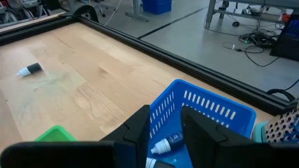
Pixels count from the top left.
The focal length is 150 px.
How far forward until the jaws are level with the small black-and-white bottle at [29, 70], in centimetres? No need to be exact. About 24 centimetres, forward only.
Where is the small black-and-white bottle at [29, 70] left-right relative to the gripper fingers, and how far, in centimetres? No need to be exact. 29 centimetres to the left.
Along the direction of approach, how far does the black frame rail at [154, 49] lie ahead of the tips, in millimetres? About 300 millimetres along the axis.
